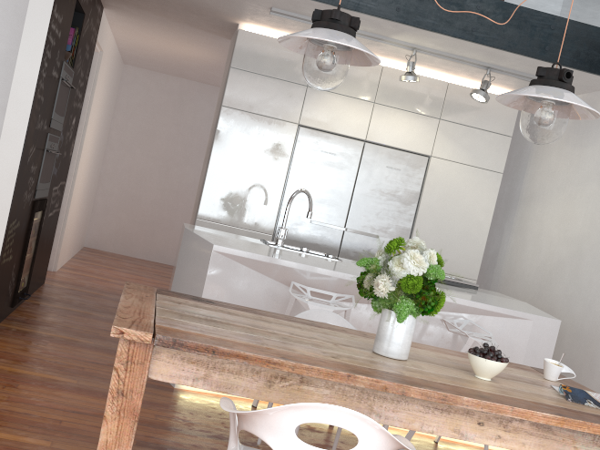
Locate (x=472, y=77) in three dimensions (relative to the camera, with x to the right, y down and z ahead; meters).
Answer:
(1.39, -1.19, 6.63)

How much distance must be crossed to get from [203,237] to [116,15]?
137 inches

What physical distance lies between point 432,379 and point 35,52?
3.21 meters

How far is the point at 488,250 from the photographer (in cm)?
738

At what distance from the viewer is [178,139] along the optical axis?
35.7 feet

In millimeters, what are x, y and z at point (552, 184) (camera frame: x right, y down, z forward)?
(1982, -318, 6485)

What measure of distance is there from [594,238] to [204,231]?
2721mm

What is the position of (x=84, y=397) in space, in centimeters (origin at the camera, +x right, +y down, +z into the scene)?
(-110, 88, 403)

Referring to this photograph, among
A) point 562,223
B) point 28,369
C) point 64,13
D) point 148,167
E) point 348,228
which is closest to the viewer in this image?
point 28,369

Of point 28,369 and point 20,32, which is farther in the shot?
point 20,32

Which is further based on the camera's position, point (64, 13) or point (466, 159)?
point (466, 159)

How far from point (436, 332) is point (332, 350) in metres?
2.16

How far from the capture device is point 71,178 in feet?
26.0

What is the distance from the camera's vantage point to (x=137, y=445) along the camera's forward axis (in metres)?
3.52

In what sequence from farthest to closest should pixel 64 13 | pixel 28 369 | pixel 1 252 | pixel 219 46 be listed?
pixel 219 46 → pixel 64 13 → pixel 1 252 → pixel 28 369

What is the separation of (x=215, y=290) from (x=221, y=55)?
425 centimetres

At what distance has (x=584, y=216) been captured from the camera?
589cm

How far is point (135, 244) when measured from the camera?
10870 millimetres

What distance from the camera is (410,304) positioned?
2.85 m

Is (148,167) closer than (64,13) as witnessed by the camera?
No

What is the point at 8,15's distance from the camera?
5161 mm

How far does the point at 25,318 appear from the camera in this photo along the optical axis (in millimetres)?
5524

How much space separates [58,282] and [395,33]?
3819mm
